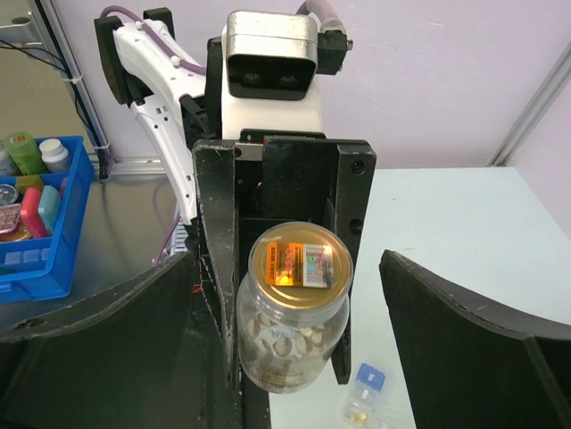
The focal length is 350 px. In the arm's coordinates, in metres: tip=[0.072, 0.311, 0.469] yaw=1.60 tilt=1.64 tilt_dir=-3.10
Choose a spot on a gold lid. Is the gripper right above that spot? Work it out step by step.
Gold lid: at (294, 298)
Going straight down, the gripper lands at: (286, 256)
Offset right in the image ≈ 0.002 m
Offset up in the image ≈ -0.025 m
Image right, in the arm's axes = (cos(yaw), sin(yaw)) = (cos(1.60), sin(1.60)) = (-0.029, 1.000)
Image up, in the arm's axes = (-sin(yaw), cos(yaw)) = (-1.000, -0.029)
Move = offset right · image right + offset up · image up = 0.002 · (-0.029, 1.000) + (-0.025) · (-1.000, -0.029) = (0.025, 0.003) m
New position = tip + move = (0.072, 0.311) + (0.025, 0.003) = (0.097, 0.314) m
Distance to move = √(0.025² + 0.003²) = 0.025 m
Lined up (within 0.02 m)? 0.025 ≥ 0.02, so no
